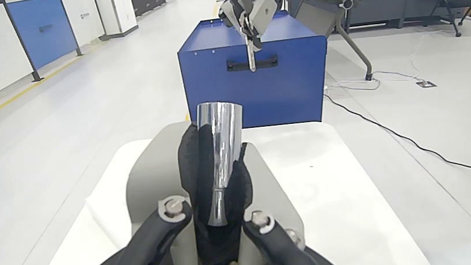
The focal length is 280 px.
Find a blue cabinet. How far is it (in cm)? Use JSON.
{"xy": [271, 95], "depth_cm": 80.4}
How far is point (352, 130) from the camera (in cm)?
188.4
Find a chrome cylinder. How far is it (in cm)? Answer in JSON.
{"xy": [218, 140], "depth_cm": 11.5}
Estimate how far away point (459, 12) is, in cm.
371.0
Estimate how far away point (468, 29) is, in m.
3.530
